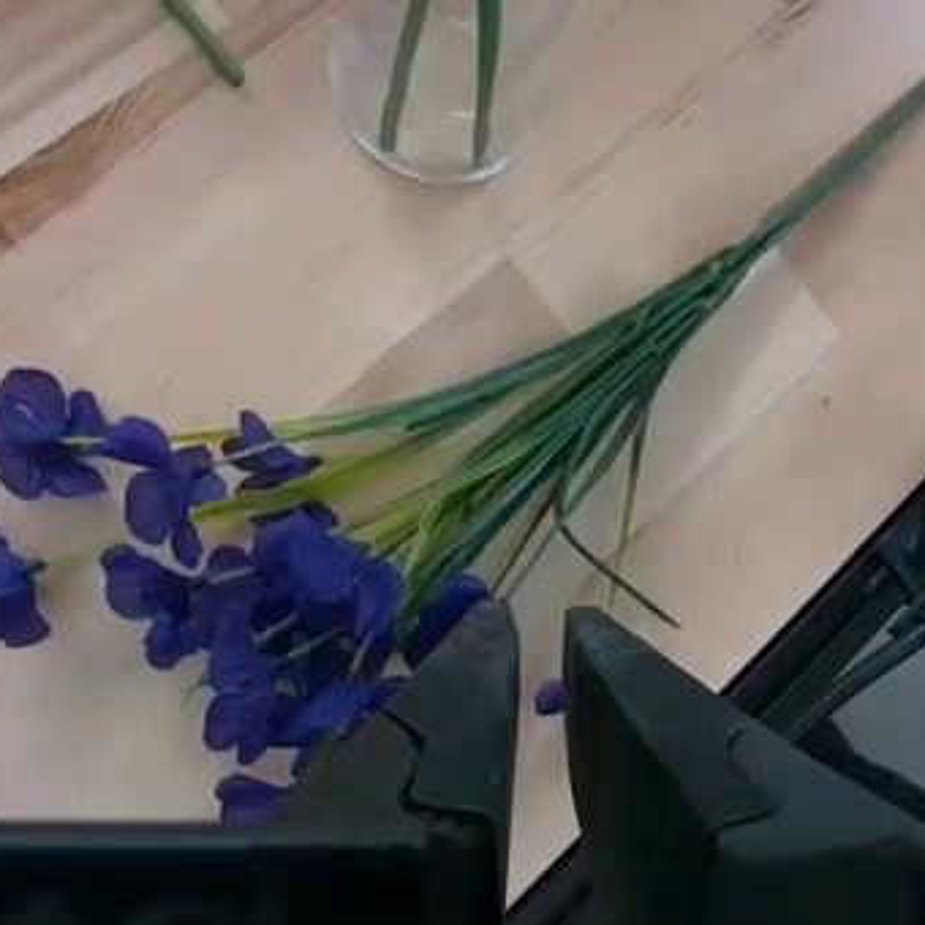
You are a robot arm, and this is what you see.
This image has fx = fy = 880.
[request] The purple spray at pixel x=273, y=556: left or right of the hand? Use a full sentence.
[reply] The side of the gripper that the purple spray at pixel x=273, y=556 is on is the left.
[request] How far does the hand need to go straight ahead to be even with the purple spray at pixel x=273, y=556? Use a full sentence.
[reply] The forward offset of the purple spray at pixel x=273, y=556 from the gripper's fingertips along the tool axis is 6.3 cm.
